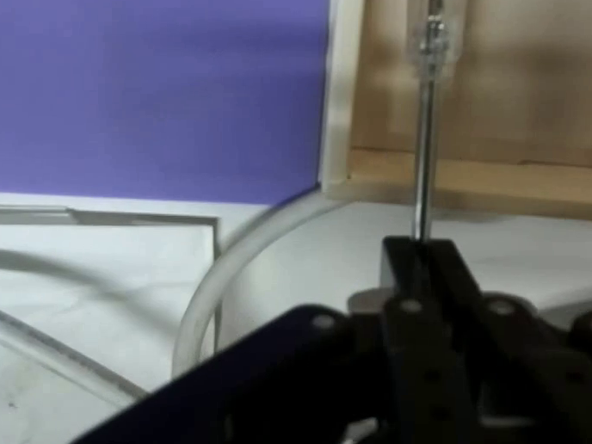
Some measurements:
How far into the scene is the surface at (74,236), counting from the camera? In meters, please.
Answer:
I'd say 0.207 m.
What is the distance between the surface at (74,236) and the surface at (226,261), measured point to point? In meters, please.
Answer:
~0.050 m
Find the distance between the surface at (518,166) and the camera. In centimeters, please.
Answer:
19.0 cm or so.
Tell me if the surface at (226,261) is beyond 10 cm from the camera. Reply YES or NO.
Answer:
YES.
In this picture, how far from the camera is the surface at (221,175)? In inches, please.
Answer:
Close to 7.9 in.
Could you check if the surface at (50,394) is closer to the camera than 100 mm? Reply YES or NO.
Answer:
NO.
